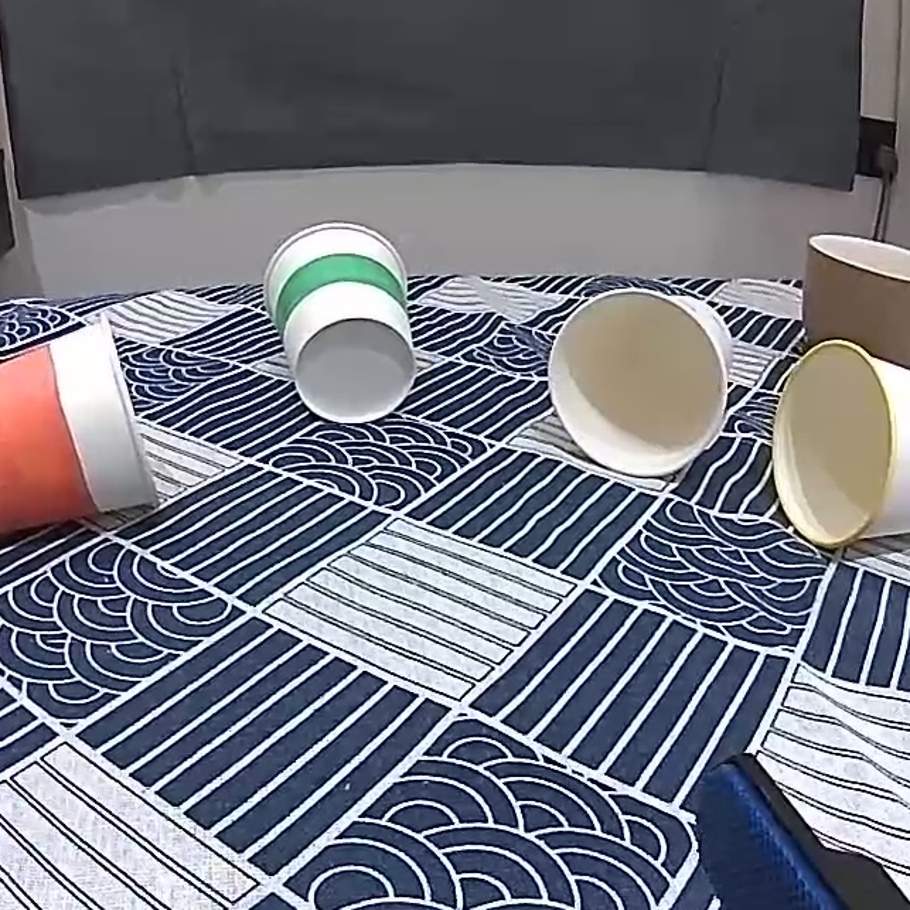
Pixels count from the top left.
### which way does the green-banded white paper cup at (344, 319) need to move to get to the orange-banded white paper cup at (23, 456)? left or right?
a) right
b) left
b) left

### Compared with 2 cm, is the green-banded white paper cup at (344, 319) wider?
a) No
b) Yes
b) Yes

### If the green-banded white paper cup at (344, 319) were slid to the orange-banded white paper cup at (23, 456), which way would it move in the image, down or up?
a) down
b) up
a) down

